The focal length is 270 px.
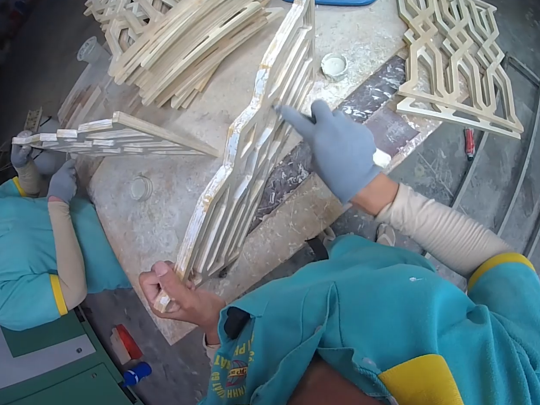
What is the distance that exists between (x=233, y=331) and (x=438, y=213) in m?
0.285

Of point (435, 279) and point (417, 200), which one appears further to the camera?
point (417, 200)

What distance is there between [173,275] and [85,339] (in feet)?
6.435

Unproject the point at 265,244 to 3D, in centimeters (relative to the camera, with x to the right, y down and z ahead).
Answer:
(-0.9, 9.0, 57.1)

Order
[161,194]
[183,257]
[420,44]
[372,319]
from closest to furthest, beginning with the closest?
[372,319] < [183,257] < [420,44] < [161,194]

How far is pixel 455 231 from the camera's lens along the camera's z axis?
271 millimetres

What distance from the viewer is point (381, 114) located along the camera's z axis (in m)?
0.515

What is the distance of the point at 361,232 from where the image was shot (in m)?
1.317

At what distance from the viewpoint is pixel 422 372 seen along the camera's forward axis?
121 millimetres

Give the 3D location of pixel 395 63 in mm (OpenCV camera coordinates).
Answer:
(294, -329, 513)

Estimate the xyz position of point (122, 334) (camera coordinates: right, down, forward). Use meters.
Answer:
(-1.133, 0.998, 1.608)

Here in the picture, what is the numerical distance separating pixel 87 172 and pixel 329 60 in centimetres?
80.1

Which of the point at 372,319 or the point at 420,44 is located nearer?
the point at 372,319

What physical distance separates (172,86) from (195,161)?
0.643 ft

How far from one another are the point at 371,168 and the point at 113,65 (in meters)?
0.489

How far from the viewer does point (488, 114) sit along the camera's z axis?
41.4cm

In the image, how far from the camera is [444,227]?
276 millimetres

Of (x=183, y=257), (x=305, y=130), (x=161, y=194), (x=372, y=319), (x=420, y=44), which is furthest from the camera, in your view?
(x=161, y=194)

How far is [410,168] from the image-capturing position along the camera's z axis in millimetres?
1265

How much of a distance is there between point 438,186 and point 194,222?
134.6 centimetres

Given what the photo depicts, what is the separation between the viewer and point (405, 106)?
47.1 cm

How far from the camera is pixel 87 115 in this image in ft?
2.488

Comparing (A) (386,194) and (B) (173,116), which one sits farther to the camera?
(B) (173,116)
